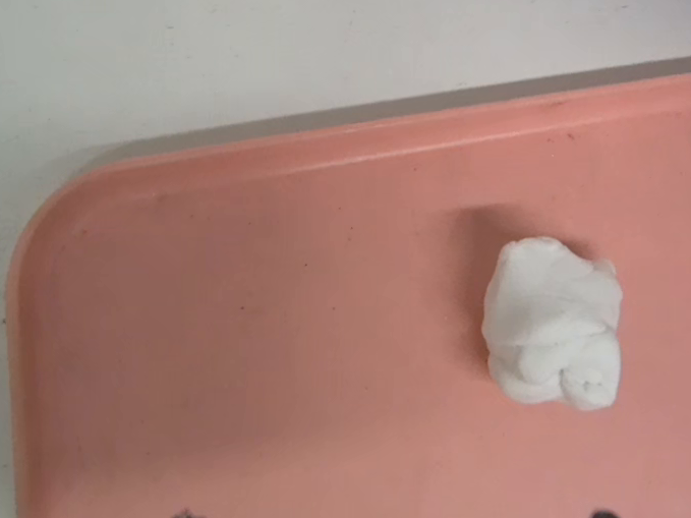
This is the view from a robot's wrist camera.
Query: Determine whether the spot at pixel (319, 151) or the dough @ (553, 334) is closer to the camera.
Result: The dough @ (553, 334).
Query: Tell me if the spot at pixel (53, 517) is nearer to the camera than 40 cm. Write 1 for yes and 0 for no.
Result: 1
Query: The spot at pixel (147, 205) — depth (centimeters)? Roughly is fine.
Result: 23 cm.
Query: Taking 10 cm as the threshold, is the spot at pixel (468, 481) beyond it from the camera? Write 1 for yes and 0 for no.
Result: 1
Query: Give me the range from the camera to the spot at pixel (290, 276). I need it in centimeters. Roughly is fine.
Result: 23 cm.
Query: Given 9 cm, is the spot at pixel (166, 138) nearer the camera than that? Write 1 for yes and 0 for no.
Result: 0
